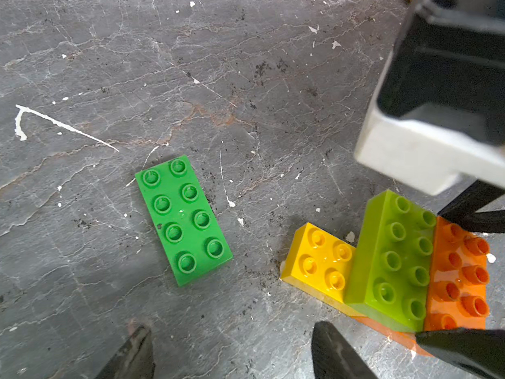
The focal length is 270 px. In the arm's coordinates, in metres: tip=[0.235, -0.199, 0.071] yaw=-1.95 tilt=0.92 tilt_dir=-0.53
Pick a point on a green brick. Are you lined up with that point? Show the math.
Green brick: at (184, 219)
Spot straight below the gripper: (215, 338)
Gap right in the image ≈ -0.020 m
Gap up in the image ≈ 0.056 m
Image right, in the arm's axes = (cos(yaw), sin(yaw)) = (cos(-1.95), sin(-1.95)) = (-0.370, -0.929)
Image up, in the arm's axes = (-sin(yaw), cos(yaw)) = (0.929, -0.370)
Move = gap right × image right + gap up × image up = -0.020 × (-0.370, -0.929) + 0.056 × (0.929, -0.370) = (0.059, -0.002) m
New position = tip + move = (0.235, -0.199) + (0.059, -0.002) = (0.294, -0.201) m
Length of the move = √(0.059² + (-0.002)²) = 0.059 m
Lined up (within 0.02 m)? 0.059 ≥ 0.02, so no
